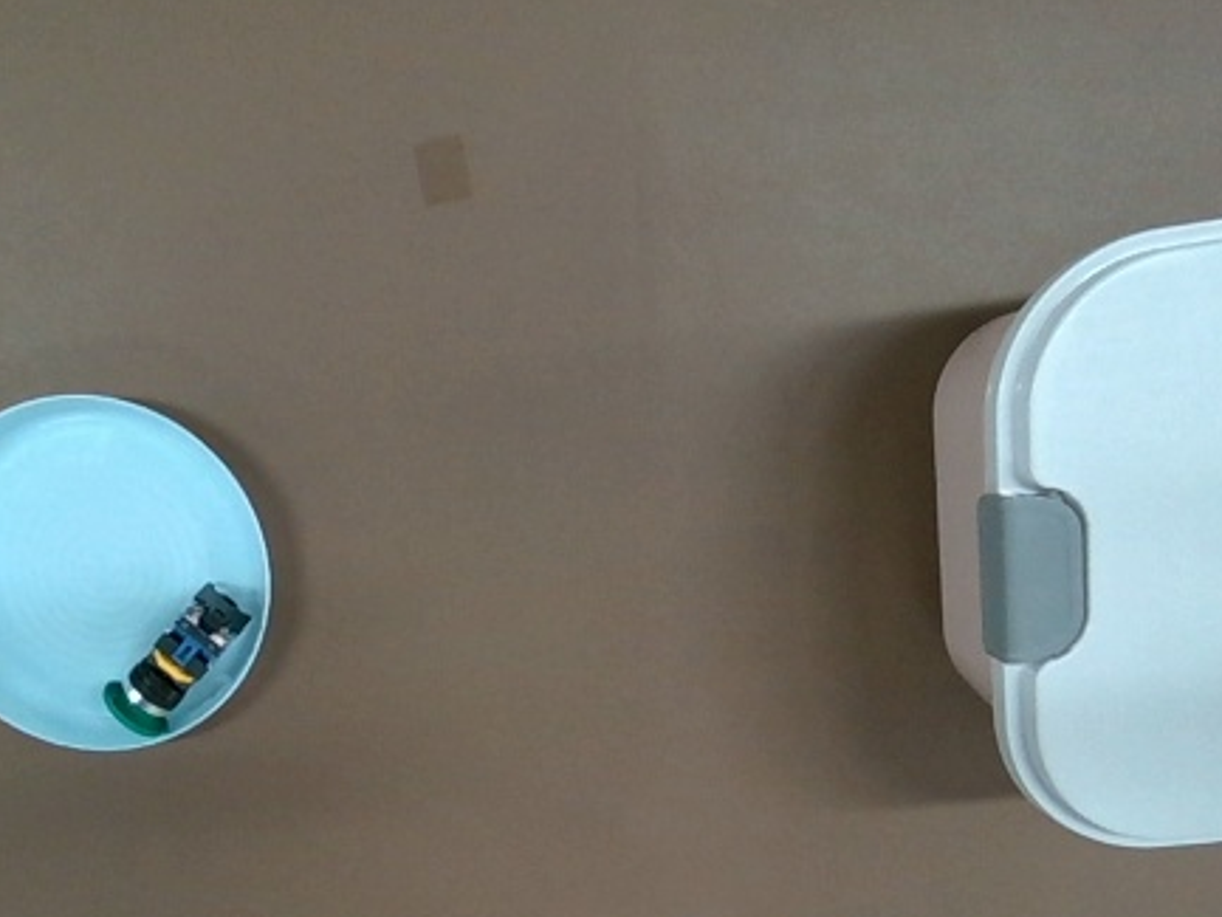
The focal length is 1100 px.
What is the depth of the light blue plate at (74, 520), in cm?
57.3
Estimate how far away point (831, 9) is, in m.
0.50
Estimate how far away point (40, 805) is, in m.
0.60
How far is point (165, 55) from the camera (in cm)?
51.7
